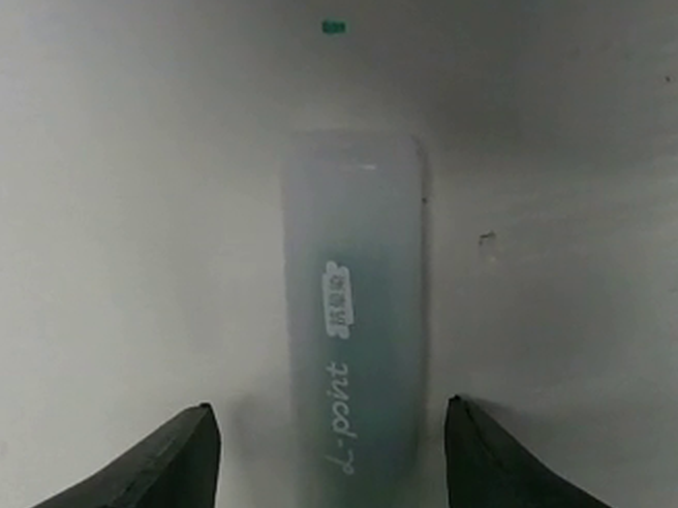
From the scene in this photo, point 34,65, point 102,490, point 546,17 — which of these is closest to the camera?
point 102,490

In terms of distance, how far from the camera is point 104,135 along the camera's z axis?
0.159m

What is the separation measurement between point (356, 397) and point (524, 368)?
0.101 feet

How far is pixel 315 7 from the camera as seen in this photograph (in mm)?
142

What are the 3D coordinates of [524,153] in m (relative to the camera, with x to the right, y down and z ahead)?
(0.031, -0.016, 0.136)

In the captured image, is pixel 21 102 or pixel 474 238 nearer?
pixel 474 238

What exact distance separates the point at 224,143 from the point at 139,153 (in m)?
0.018

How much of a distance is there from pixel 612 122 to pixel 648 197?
13mm

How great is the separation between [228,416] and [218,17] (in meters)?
0.077

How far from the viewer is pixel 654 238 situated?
13.3 cm

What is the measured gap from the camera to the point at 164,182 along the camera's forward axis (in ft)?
0.517

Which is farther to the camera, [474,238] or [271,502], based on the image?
[271,502]

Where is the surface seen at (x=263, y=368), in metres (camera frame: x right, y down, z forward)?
(-0.015, 0.023, 0.160)

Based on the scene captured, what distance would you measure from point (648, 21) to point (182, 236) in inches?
3.54

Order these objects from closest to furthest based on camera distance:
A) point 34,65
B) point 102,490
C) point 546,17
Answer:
1. point 102,490
2. point 546,17
3. point 34,65

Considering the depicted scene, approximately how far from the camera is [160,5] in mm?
150

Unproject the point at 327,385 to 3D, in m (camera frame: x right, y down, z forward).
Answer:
(-0.002, 0.025, 0.152)

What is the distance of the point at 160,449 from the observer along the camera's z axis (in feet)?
0.379

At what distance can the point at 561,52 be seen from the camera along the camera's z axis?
0.431ft

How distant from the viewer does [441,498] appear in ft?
0.506

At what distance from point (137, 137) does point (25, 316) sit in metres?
0.049

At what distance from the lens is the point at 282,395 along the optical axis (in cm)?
16.1

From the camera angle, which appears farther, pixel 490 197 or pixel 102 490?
pixel 490 197
